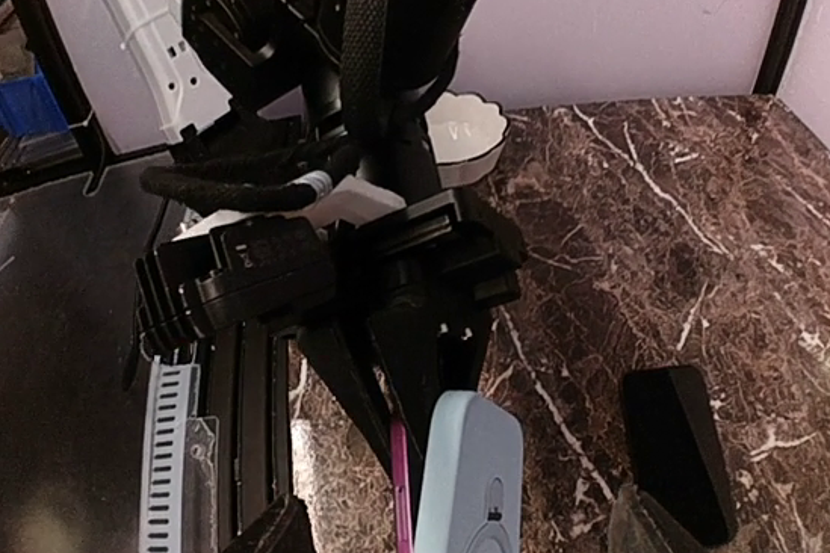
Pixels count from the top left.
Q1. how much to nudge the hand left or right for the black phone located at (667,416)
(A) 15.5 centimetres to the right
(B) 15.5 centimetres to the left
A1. (A) 15.5 centimetres to the right

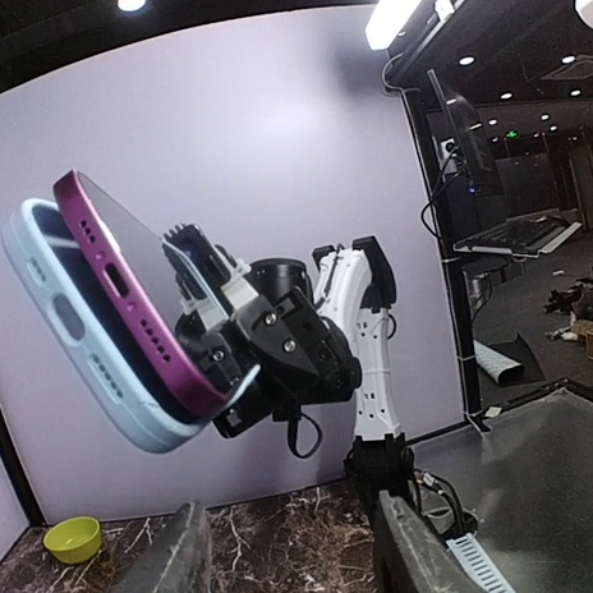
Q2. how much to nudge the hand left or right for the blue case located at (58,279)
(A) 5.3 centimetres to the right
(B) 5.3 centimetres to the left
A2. (B) 5.3 centimetres to the left

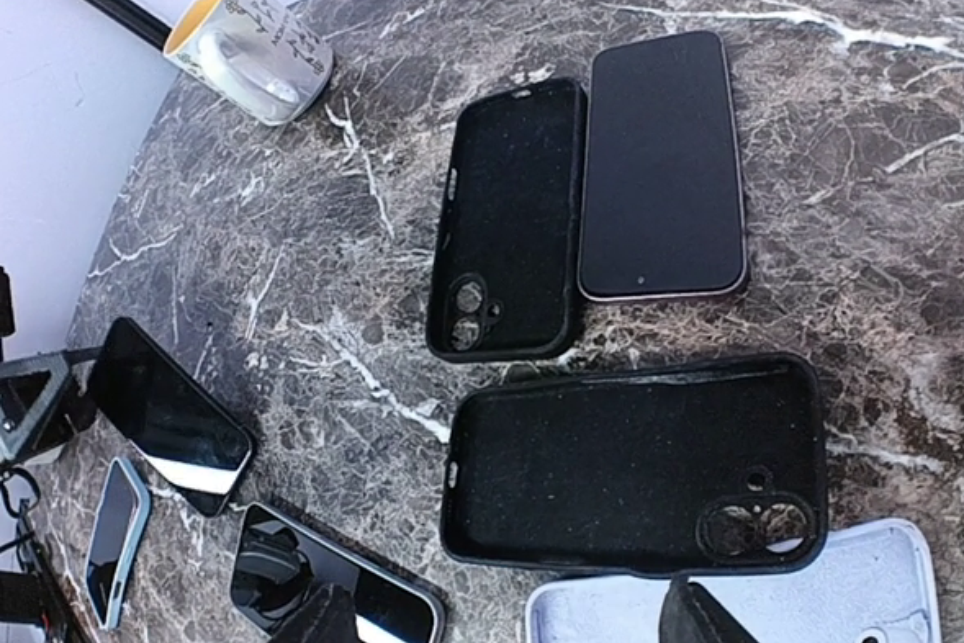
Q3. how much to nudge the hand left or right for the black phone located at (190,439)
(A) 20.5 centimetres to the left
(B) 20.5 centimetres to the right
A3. (A) 20.5 centimetres to the left

